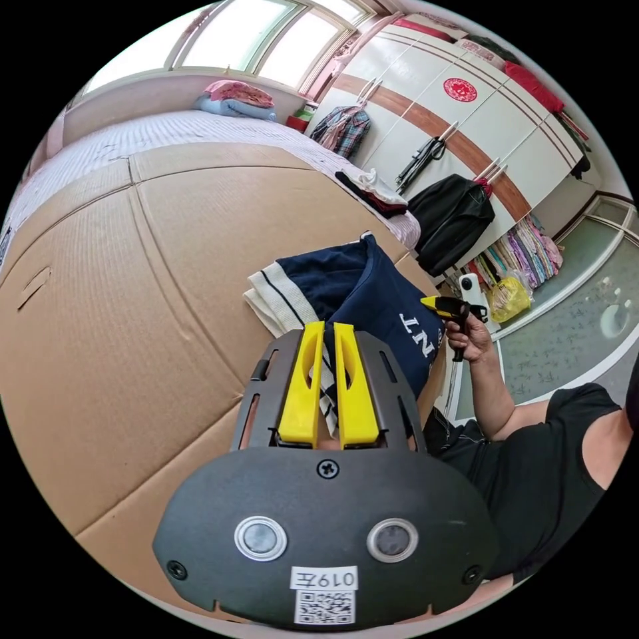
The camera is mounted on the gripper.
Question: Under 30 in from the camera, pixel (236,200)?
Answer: yes

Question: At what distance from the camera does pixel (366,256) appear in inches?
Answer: 16.6 in.

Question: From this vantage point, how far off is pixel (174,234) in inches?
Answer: Around 9.8 in.

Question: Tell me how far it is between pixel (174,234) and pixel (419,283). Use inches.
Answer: Estimated: 28.7 in.

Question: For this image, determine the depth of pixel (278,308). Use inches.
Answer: The camera is 9.8 in from pixel (278,308).

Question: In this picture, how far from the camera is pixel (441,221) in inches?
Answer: Close to 61.7 in.

